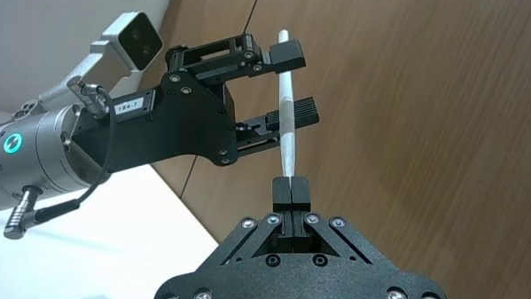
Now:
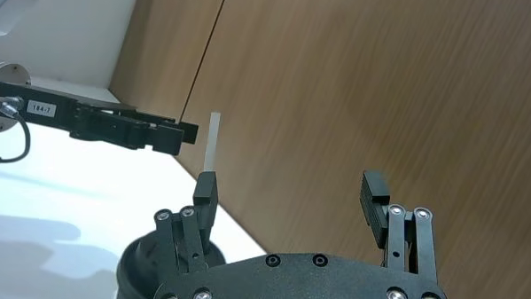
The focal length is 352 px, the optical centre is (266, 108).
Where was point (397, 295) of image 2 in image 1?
on the gripper
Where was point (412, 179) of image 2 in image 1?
[441, 239]
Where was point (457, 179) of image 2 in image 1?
[494, 241]
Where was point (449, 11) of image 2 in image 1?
[473, 59]
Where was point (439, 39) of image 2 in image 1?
[464, 87]
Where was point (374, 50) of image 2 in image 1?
[395, 97]
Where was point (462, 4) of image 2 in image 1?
[488, 51]
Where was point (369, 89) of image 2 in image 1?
[390, 138]
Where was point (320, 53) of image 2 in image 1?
[337, 99]
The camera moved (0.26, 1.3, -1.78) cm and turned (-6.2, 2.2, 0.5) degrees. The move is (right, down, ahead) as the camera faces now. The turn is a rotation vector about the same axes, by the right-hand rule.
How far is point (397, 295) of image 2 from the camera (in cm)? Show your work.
Same point in image 1: it moves with the camera, so can't triangulate
Depth by eye ≈ 10.1 cm
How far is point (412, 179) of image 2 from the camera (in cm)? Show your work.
Same point in image 1: (441, 239)
Lens distortion: small
Corrected for the turn = (441, 239) rotated by (6.2, -2.2, -0.5) degrees = (420, 194)
Disparity in y = 194 − 179 = 15 px
Pixels from centre = 194 − 108 = 86 px
Depth = (focal length × move down − pixels from centre × move ahead) / disparity = (352 × 1.3 − 86 × (-1.78)) / 15 = (457.6 − (-153.08)) / 15 = 610.68 / 15 = 40.7 cm
